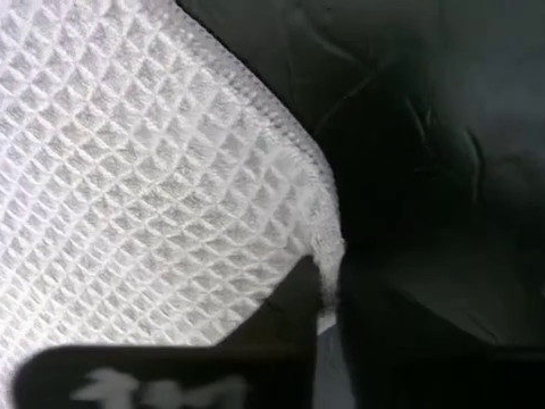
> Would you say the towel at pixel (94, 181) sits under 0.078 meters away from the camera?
no
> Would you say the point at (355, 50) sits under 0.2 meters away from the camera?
yes
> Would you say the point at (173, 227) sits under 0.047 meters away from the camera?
no
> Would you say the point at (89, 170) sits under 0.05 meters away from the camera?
no
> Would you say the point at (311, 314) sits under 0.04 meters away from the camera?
no
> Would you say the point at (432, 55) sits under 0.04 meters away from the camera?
no
